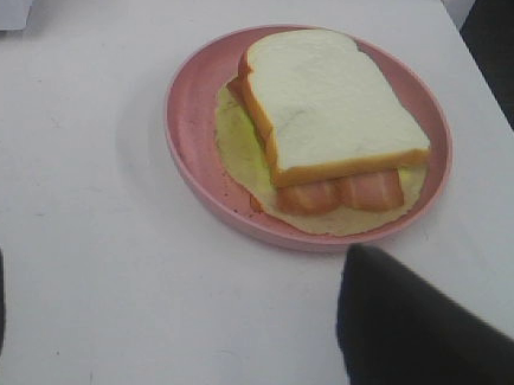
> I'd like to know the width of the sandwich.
12.9 centimetres
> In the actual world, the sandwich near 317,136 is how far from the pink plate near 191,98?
11.5 centimetres
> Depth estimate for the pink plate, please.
47.1 centimetres
